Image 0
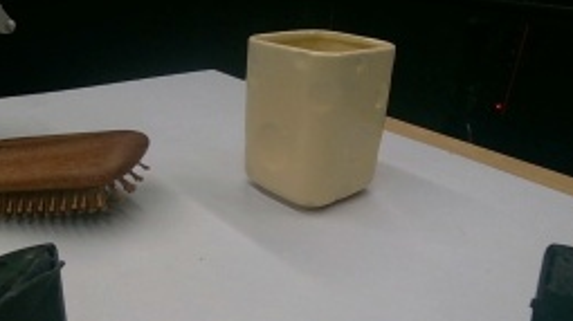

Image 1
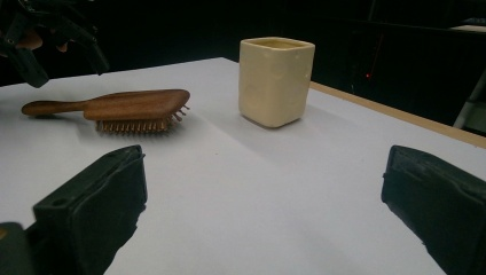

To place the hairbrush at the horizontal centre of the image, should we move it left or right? right
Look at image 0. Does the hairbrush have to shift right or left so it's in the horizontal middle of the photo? right
